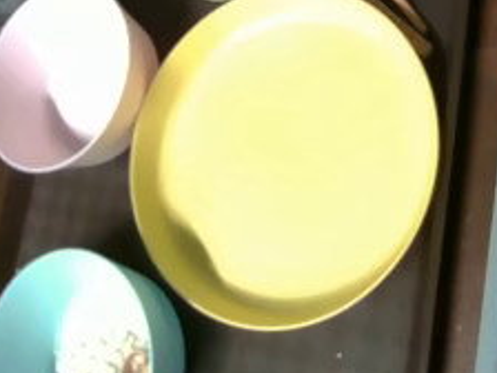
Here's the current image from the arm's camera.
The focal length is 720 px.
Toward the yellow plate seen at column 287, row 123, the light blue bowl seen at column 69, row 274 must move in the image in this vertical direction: up.
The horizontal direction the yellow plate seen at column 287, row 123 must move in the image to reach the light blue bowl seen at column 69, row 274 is left.
